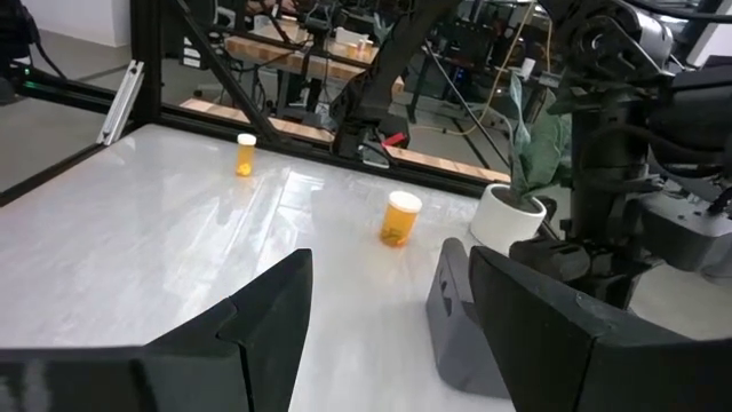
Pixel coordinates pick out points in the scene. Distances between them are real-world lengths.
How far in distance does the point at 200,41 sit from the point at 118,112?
0.588 ft

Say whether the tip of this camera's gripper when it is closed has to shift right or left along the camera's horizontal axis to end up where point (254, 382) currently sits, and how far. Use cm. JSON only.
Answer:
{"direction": "left", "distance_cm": 3.0}

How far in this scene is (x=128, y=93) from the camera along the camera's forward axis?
0.618 m

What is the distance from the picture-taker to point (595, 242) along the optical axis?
0.313 meters

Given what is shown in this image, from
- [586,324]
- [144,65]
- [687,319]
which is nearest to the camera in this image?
[586,324]

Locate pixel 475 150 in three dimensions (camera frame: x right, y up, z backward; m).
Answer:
(1.143, 0.583, -3.889)

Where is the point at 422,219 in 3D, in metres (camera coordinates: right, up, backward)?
(0.092, -0.021, -0.606)

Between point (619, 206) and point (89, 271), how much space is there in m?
0.477

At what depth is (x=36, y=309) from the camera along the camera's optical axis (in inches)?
12.02

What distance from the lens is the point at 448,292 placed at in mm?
351

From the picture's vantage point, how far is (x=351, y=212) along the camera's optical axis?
570 mm

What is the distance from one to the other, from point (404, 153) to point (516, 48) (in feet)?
13.304

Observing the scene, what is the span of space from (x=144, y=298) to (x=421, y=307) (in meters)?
0.283

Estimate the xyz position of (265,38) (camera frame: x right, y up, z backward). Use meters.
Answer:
(-0.505, 0.843, -1.855)

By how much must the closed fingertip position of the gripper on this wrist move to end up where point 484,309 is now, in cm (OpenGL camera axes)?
(2.0, -0.8, 1.3)

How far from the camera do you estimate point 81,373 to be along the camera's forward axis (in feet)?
0.111

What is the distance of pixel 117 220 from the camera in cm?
42.7

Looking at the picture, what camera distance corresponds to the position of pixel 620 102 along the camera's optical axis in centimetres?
28.6

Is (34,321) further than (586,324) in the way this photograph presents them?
Yes

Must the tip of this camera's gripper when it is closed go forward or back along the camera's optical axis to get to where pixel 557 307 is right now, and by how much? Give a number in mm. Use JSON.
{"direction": "back", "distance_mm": 41}

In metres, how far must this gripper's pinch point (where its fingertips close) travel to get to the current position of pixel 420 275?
0.376

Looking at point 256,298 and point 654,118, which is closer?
point 256,298

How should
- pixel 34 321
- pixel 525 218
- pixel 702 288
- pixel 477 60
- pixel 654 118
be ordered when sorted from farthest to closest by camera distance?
1. pixel 477 60
2. pixel 702 288
3. pixel 525 218
4. pixel 34 321
5. pixel 654 118

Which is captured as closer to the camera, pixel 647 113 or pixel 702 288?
pixel 647 113

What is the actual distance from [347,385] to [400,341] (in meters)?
0.078

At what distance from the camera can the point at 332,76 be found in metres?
1.745

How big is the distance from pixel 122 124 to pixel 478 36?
13.971ft
